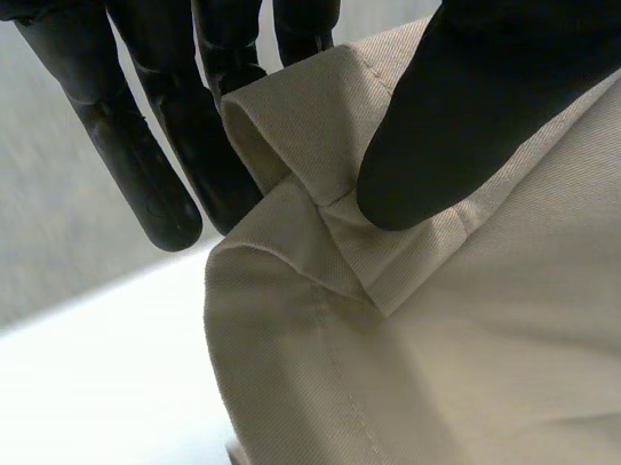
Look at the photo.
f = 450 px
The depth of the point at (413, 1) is 81.6 cm.
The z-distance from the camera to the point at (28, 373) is 49.2 cm.
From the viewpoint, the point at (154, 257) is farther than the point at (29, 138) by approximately 12.6 cm.
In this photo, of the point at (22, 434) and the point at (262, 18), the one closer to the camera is the point at (22, 434).
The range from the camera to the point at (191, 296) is 58.3 cm.
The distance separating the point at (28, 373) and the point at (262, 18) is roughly 57.8 cm.
